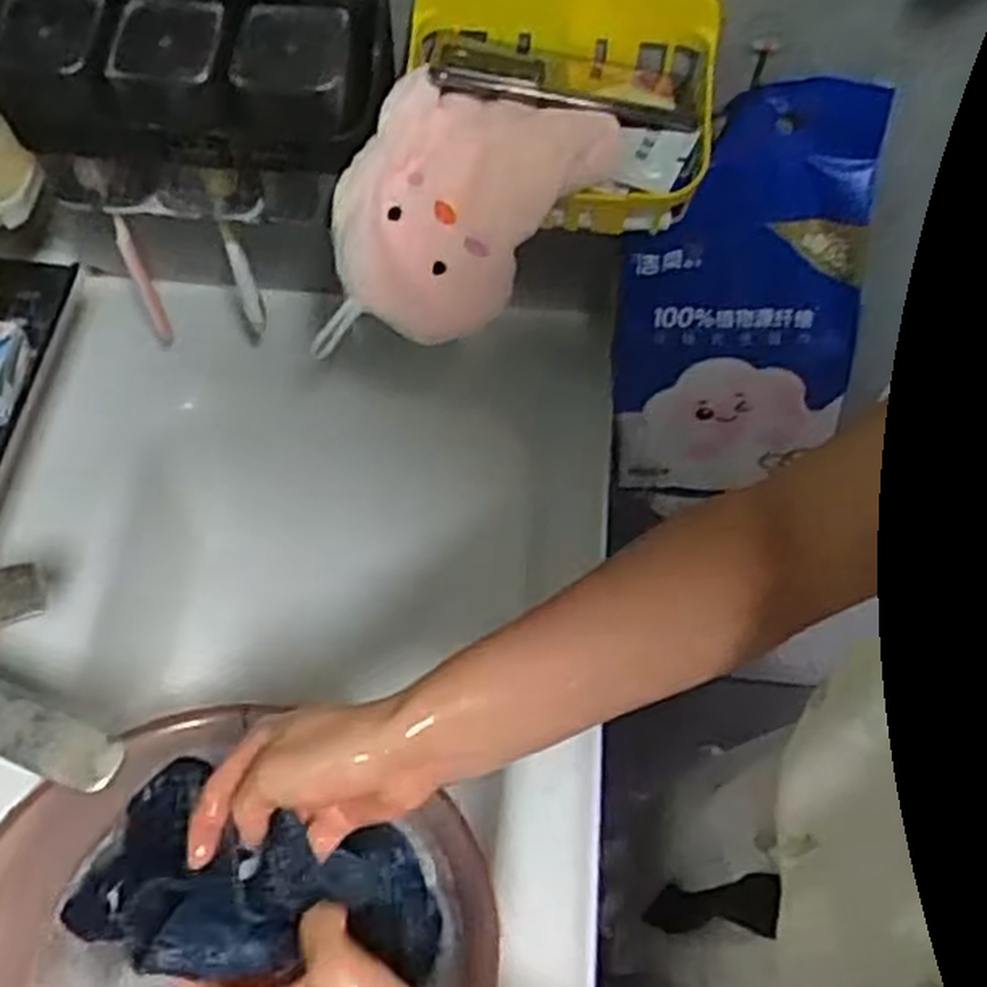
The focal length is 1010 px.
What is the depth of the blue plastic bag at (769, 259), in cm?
78.5
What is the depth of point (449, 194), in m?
0.563
